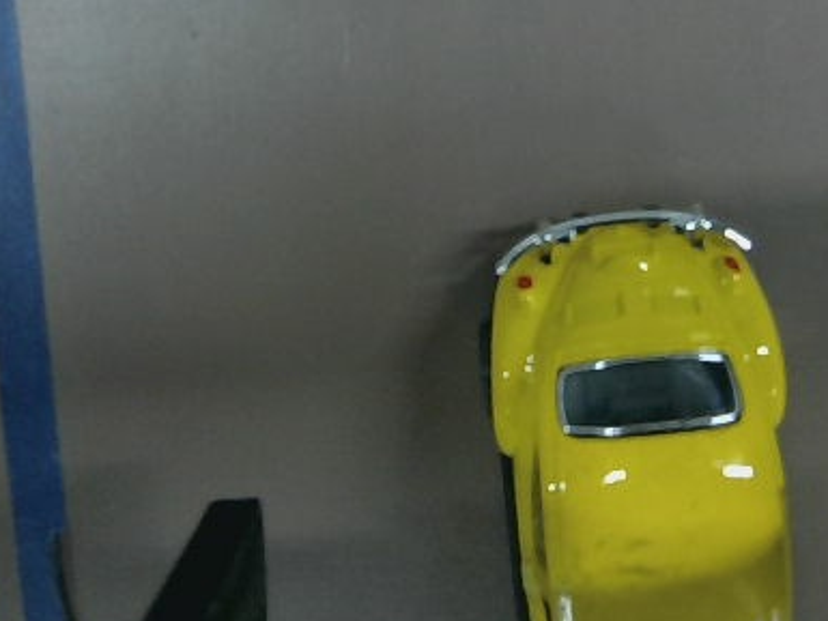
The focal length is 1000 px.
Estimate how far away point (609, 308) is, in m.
0.15
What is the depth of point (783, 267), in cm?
17.6
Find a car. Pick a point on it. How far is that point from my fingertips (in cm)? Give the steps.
Where the fingertips would meet: pixel (558, 526), depth ≈ 16.0 cm
Car: pixel (635, 368), depth ≈ 14.8 cm
Forward = object depth - fingertip depth = 14.8 - 16.0 = -1.2 cm
Right of the fingertips ≈ 1.0 cm
Down from the fingertips ≈ -2.8 cm
Total distance = √(forward² + right² + down²) = √((-1.2)² + 1.0² + (-2.8)²) = 3.2 cm
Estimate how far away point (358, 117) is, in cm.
17.4
